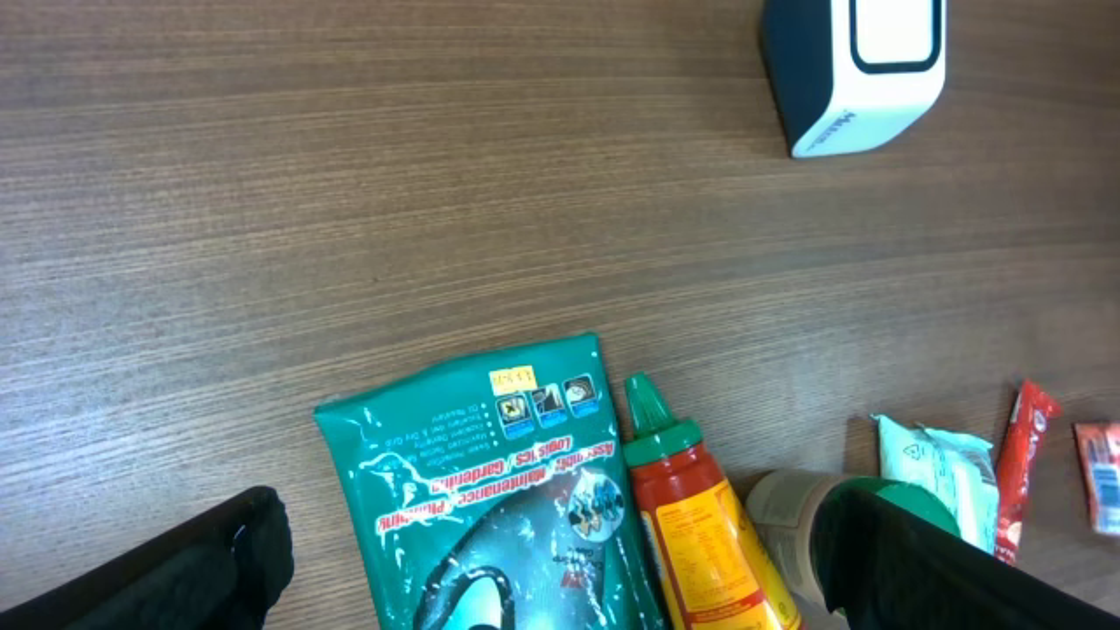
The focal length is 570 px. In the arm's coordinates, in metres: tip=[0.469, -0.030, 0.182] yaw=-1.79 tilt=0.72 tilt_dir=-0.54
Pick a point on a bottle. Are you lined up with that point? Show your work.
Bottle: at (721, 580)
Where the gripper would land if lowered vertically: (456, 469)
Error right in the image: about 0.118 m
Error up in the image: about -0.047 m
Image right, in the arm's axes = (cos(yaw), sin(yaw)) = (cos(-1.79), sin(-1.79)) = (-0.217, -0.976)
Image up, in the arm's axes = (-sin(yaw), cos(yaw)) = (0.976, -0.217)
Move = error right * image right + error up * image up = 0.118 * (-0.217, -0.976) + (-0.047) * (0.976, -0.217) = (-0.071, -0.105) m
New position = tip + move = (0.469, -0.030) + (-0.071, -0.105) = (0.398, -0.135) m
Length of the move = sqrt((-0.071)^2 + (-0.105)^2) = 0.127 m
Lined up (within 0.02 m)? 0.127 >= 0.02, so no
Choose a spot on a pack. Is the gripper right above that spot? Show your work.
Pack: at (476, 452)
Where the gripper would land if lowered vertically: (456, 469)
Error right in the image: about 0.009 m
Error up in the image: about 0.007 m
Image right, in the arm's axes = (cos(yaw), sin(yaw)) = (cos(-1.79), sin(-1.79)) = (-0.217, -0.976)
Image up, in the arm's axes = (-sin(yaw), cos(yaw)) = (0.976, -0.217)
Move = error right * image right + error up * image up = 0.009 * (-0.217, -0.976) + 0.007 * (0.976, -0.217) = (0.005, -0.010) m
New position = tip + move = (0.469, -0.030) + (0.005, -0.010) = (0.474, -0.040) m
Length of the move = sqrt(0.005^2 + (-0.010)^2) = 0.011 m
Lined up (within 0.02 m)? 0.011 < 0.02, so yes
